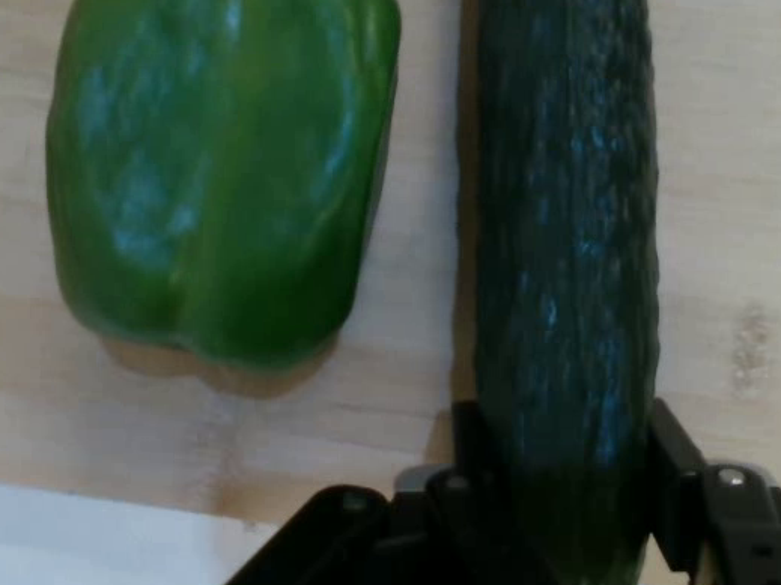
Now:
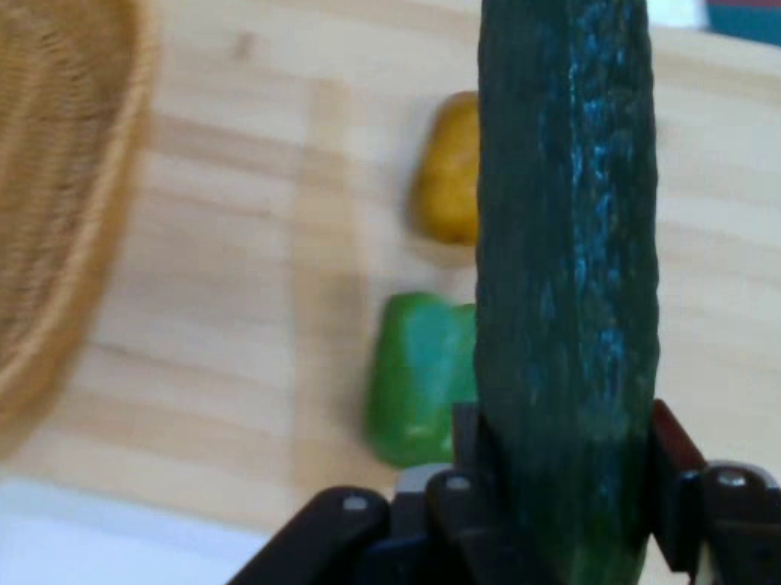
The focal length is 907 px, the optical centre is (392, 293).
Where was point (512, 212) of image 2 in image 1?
moved
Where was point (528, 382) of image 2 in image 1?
moved
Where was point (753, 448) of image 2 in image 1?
out of view
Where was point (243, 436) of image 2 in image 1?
out of view
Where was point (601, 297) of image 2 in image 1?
moved
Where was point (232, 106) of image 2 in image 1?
out of view
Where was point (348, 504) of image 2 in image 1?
on the gripper
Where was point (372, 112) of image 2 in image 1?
out of view
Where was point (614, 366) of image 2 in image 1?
moved
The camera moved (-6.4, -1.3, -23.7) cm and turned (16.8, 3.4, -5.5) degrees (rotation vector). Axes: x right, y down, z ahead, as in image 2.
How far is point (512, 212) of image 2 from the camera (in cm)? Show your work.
Same point in image 1: it moved, so can't triangulate
Estimated depth ≈ 16.0 cm
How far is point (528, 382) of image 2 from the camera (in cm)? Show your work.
Same point in image 1: it moved, so can't triangulate
Estimated depth ≈ 15.6 cm
